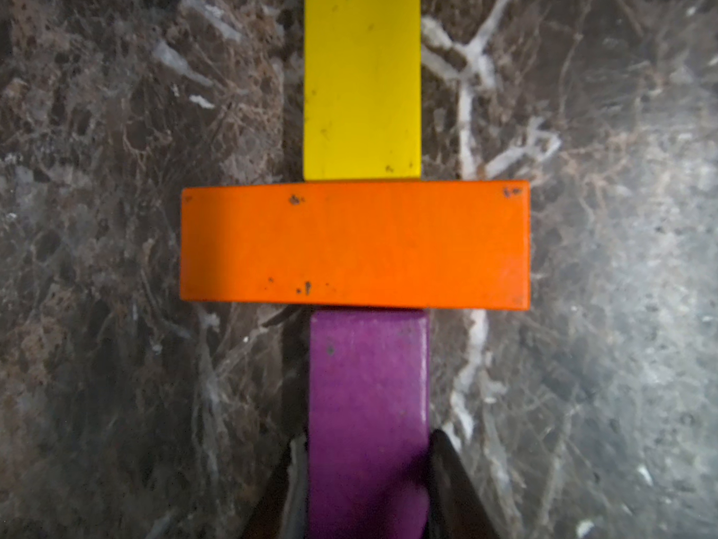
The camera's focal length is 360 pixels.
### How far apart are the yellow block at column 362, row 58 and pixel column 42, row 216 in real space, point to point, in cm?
11.6 cm

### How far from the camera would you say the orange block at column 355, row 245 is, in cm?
8.8 cm

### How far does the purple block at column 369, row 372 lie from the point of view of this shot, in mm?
89 mm

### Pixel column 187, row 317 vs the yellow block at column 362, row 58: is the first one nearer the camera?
nope

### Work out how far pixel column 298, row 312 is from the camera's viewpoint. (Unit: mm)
106 mm

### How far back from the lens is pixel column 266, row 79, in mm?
105 mm

